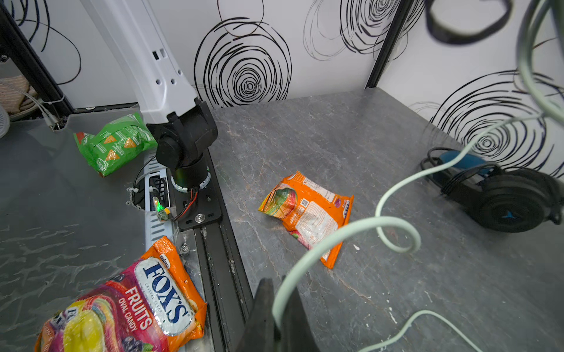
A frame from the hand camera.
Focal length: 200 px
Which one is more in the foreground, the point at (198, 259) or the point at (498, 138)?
The point at (198, 259).

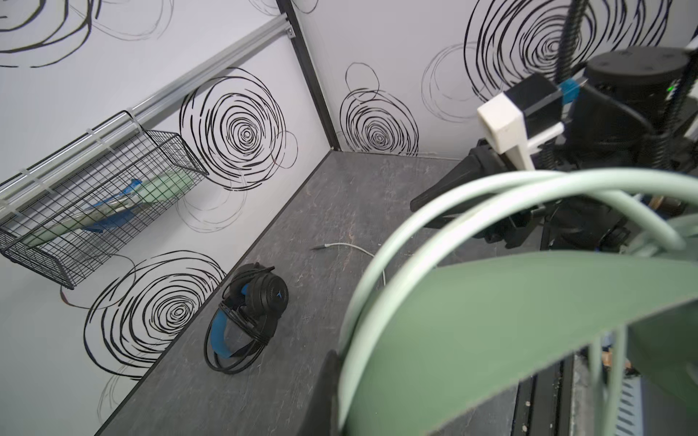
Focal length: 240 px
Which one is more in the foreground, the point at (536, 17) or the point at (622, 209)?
The point at (622, 209).

